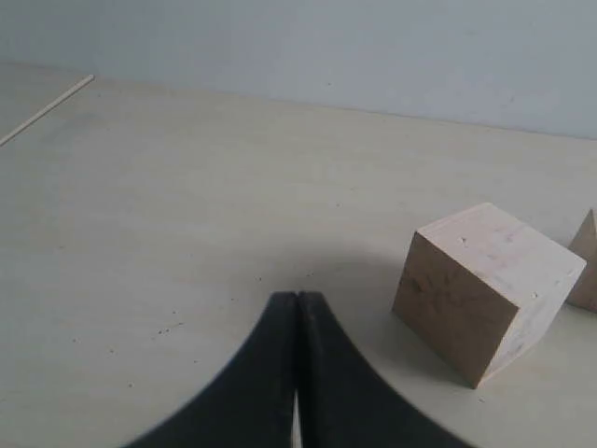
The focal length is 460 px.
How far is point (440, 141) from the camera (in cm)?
59.3
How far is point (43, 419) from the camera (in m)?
0.268
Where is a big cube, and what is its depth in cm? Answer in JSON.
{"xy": [485, 289], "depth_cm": 26.3}
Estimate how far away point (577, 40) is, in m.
0.571
